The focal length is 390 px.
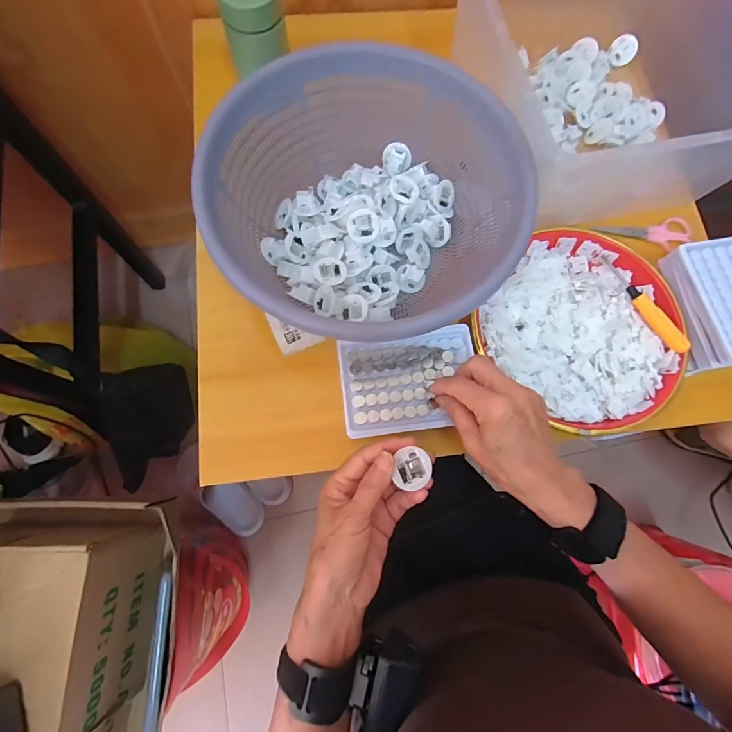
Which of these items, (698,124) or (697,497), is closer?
(698,124)

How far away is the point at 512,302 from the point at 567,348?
0.07 m

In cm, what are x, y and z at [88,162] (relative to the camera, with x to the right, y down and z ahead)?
(-51.3, -37.7, 72.5)

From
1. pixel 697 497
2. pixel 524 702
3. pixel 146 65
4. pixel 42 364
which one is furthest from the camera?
pixel 697 497

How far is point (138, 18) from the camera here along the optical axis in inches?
20.29

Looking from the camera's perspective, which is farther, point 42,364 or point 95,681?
point 42,364

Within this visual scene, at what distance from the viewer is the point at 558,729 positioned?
0.22 m

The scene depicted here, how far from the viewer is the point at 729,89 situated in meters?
0.43

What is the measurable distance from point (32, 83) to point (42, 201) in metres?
0.56

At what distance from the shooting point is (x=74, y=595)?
337 mm

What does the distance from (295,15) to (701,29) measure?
49.7cm

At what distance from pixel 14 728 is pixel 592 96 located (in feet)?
2.79

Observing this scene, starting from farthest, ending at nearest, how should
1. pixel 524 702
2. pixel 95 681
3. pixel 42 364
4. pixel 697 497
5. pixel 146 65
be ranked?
pixel 697 497
pixel 146 65
pixel 42 364
pixel 95 681
pixel 524 702

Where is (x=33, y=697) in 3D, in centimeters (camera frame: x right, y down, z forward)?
(-27.6, 27.5, 32.6)

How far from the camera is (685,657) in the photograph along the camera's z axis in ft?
0.91

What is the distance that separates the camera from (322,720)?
0.858ft

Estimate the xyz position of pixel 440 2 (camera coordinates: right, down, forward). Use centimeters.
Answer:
(10.8, -52.7, 57.0)

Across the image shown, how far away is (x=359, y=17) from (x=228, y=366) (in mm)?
518

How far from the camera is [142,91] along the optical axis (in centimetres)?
61.3

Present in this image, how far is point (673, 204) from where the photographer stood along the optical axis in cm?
47.4

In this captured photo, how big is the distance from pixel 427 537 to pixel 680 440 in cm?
76.0

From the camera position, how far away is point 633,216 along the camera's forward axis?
47.4 centimetres

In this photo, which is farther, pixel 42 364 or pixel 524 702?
pixel 42 364
